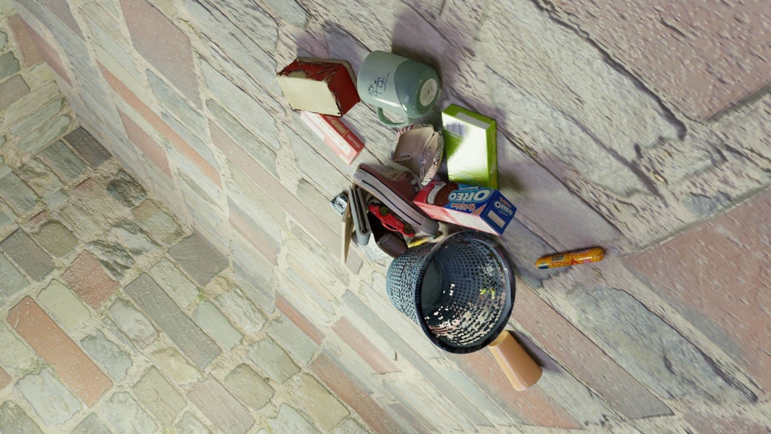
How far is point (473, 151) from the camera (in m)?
0.88
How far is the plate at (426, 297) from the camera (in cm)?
129.3
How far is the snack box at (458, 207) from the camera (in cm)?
94.3
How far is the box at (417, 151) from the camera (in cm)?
94.4
